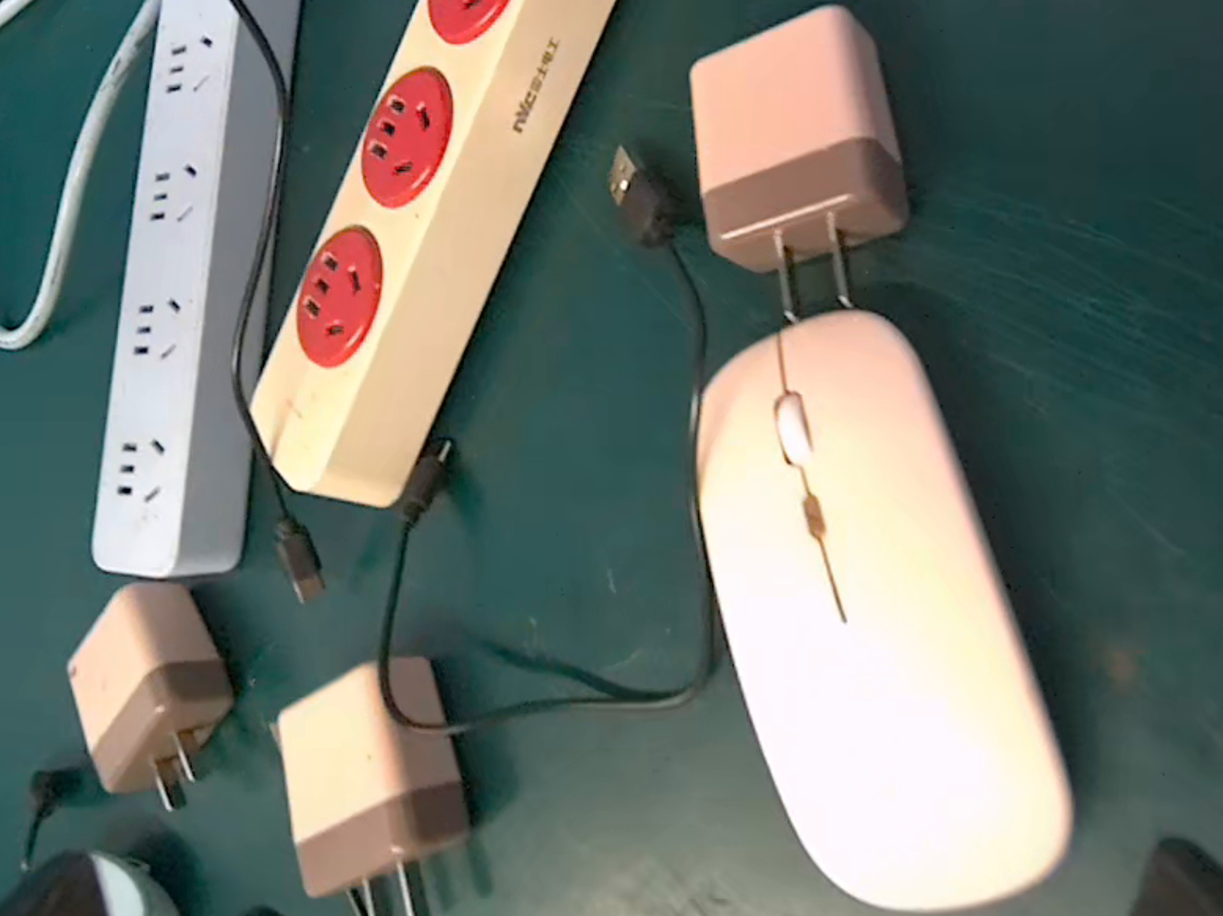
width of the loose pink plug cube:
43mm
